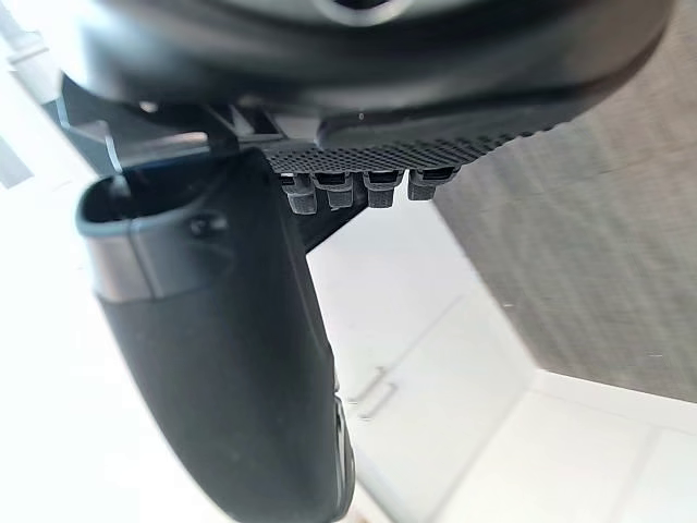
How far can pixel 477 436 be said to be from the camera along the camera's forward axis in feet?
3.371

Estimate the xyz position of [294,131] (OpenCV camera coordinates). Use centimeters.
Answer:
(-1.1, -2.4, 6.0)

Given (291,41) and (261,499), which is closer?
(291,41)

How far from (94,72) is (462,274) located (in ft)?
3.629

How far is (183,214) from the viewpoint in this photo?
4.9cm

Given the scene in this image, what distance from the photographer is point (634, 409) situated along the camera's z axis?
90.5 cm

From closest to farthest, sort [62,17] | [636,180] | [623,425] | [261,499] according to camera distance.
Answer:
[62,17] → [261,499] → [636,180] → [623,425]

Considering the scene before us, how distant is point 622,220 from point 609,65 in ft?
2.764

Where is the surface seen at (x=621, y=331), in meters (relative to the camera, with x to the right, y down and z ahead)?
(0.703, 0.175, 0.873)

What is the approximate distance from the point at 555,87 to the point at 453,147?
0.079ft

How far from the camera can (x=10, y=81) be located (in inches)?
24.33

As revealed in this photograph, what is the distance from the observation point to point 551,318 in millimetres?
1018

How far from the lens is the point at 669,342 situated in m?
0.790

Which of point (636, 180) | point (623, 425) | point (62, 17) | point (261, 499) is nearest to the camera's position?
point (62, 17)

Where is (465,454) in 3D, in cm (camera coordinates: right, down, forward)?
(33.4, 57.2, 100.0)

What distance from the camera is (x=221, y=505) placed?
0.066 meters

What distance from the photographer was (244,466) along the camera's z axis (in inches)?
2.45

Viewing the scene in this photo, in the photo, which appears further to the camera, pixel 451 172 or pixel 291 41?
pixel 451 172

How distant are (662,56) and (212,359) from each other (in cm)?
75.8

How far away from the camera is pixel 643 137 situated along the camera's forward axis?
59.2 cm

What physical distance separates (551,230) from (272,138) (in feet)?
3.085

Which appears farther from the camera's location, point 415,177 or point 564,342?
point 564,342

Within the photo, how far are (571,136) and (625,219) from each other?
211mm
